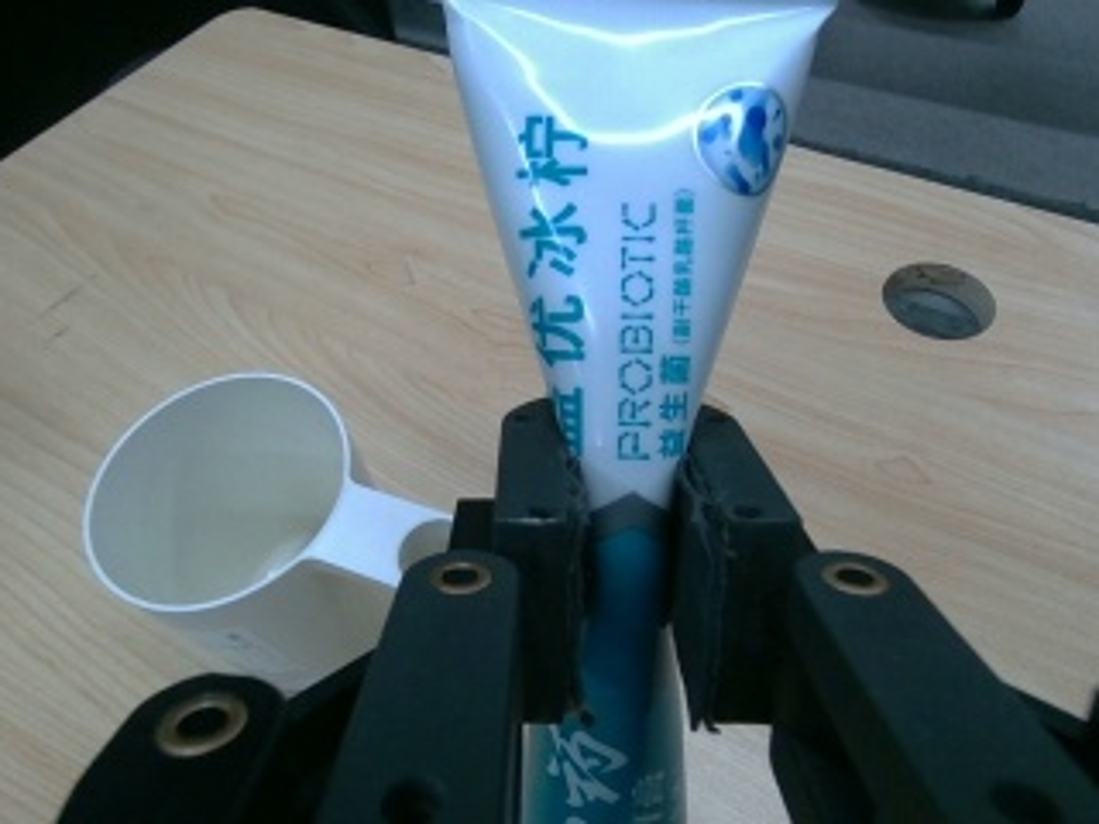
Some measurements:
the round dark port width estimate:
4.9 cm.
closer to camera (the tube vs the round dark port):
The tube.
